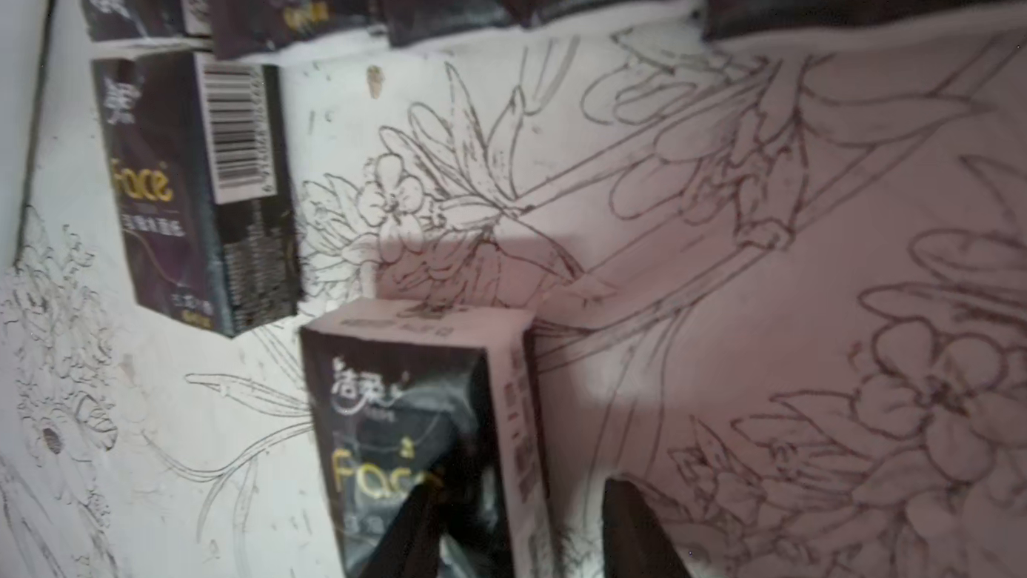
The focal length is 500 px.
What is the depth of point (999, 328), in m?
0.065
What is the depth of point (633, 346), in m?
0.091
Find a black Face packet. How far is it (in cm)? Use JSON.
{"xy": [417, 377], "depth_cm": 8.9}
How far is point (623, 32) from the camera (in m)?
0.082
